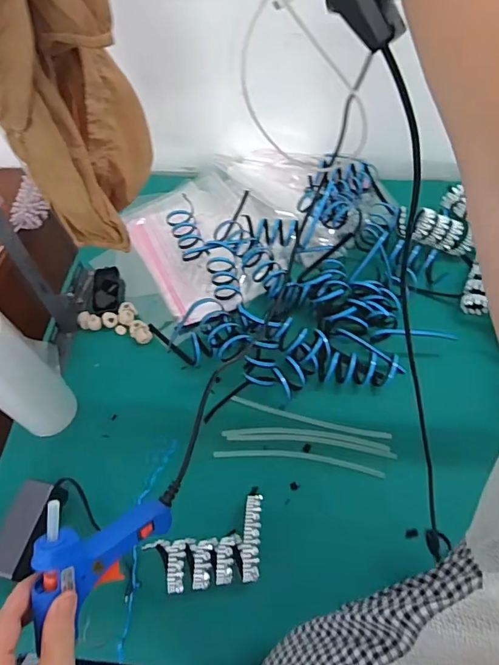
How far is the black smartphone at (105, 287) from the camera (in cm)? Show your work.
Edges: (107, 267), (107, 311)
Actual span parallel to the image plane ≈ 8.8 cm
Span in pixels = 311 - 267 = 44 px
Focal length ≈ 460 px
Distance = focal length · actual span / span in pixels = 460 · 8.8 / 44 = 92.0 cm
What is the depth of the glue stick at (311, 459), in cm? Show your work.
Edges: (214, 451), (382, 472)
Actual span parallel to the image plane ≈ 26.2 cm
Span in pixels = √((382 - 214)² + (472 - 451)²) = 169 px
Distance = focal length · actual span / span in pixels = 460 · 26.2 / 169 = 71.3 cm
